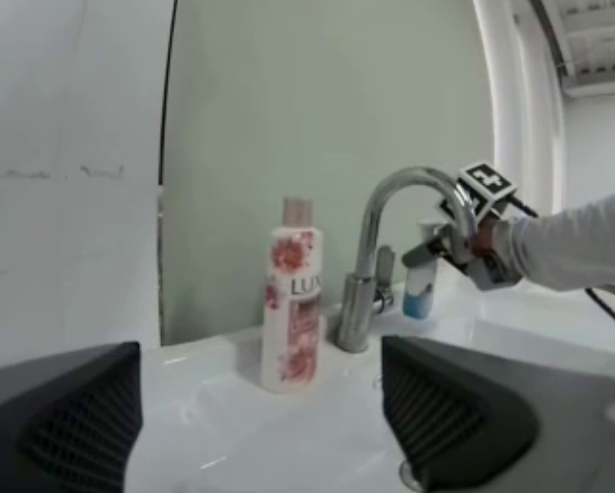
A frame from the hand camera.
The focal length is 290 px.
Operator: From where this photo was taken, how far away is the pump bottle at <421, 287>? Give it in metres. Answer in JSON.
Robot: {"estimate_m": 0.457}
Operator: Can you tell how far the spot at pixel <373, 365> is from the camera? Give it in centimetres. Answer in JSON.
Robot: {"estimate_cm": 38.4}
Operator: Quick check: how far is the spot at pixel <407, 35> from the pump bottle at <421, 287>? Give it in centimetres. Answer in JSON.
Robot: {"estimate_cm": 80.8}
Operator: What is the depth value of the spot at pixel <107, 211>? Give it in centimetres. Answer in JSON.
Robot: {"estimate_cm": 23.3}
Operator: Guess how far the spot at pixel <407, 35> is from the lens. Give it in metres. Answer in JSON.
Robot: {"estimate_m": 0.770}
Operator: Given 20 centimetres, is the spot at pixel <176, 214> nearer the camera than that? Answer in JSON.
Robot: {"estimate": false}
